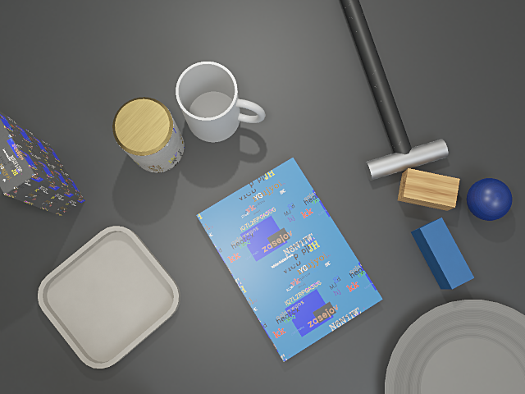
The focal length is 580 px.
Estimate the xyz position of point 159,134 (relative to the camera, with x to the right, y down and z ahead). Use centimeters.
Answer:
(-12.4, -7.6, 69.7)

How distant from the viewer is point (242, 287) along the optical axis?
2.493ft

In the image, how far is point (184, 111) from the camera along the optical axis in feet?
2.317

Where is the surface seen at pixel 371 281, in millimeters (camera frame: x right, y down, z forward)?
(144, 112, 761)

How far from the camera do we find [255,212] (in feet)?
2.546

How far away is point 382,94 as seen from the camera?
0.794 m

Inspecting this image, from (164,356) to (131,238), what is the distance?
0.163 metres

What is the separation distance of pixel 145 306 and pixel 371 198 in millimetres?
340

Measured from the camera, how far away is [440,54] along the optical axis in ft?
2.723

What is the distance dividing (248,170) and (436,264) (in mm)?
281

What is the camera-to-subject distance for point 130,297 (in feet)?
2.530

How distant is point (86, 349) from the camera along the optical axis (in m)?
0.760

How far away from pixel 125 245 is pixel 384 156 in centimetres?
37.3

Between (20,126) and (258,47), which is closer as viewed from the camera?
(20,126)

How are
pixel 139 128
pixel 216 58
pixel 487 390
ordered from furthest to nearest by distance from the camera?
pixel 216 58 > pixel 487 390 > pixel 139 128

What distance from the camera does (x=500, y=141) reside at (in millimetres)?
810

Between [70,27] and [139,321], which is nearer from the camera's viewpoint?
[139,321]
